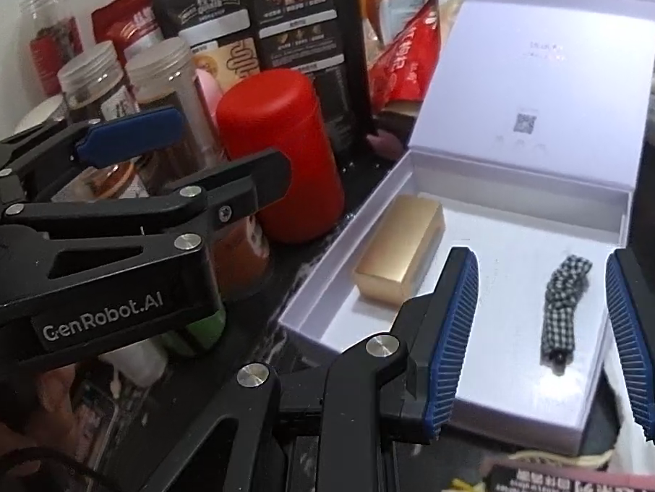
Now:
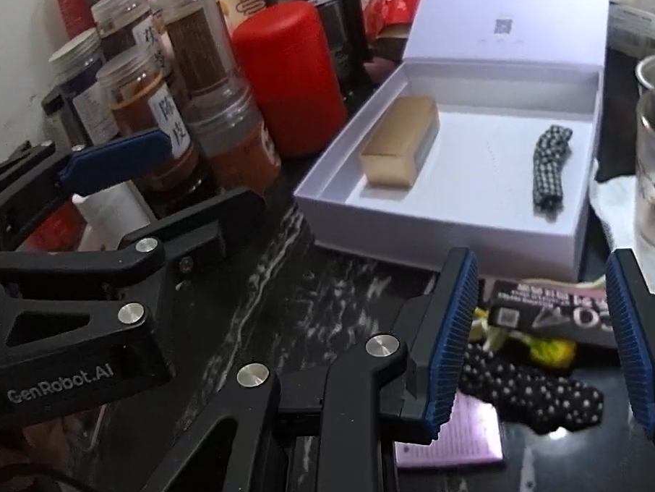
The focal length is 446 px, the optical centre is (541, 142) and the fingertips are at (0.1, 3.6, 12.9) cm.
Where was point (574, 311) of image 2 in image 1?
out of view
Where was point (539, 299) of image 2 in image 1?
[539, 491]
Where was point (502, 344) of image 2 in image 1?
out of view
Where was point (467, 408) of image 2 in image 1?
out of view
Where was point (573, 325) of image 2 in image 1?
out of view
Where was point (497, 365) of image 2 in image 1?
out of view
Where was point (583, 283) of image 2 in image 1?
[585, 458]
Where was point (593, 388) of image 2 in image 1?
out of view
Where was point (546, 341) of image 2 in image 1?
out of view
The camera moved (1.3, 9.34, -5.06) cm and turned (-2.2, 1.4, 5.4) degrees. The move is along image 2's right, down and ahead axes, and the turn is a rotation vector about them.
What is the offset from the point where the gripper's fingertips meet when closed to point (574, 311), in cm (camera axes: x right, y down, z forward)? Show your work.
Match in image 1: out of view, so can't triangulate
Depth ≈ 24.4 cm
Right of the camera ≈ 1.9 cm
Down from the camera ≈ 9.8 cm
From the fingertips = (right, down, depth) − fingertips = (1.9, 9.8, 24.4) − (0.1, 3.6, 12.9) = (1.8, 6.2, 11.5) cm
Between the fingers? no
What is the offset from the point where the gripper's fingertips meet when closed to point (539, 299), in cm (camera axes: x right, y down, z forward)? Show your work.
Match in image 1: (539, 491)
Lens distortion: too large to triangulate
Depth ≈ 24.9 cm
Right of the camera ≈ -0.1 cm
Down from the camera ≈ 9.2 cm
From the fingertips = (right, down, depth) − fingertips = (-0.1, 9.2, 24.9) − (0.1, 3.6, 12.9) = (-0.2, 5.6, 12.0) cm
Between the fingers? no
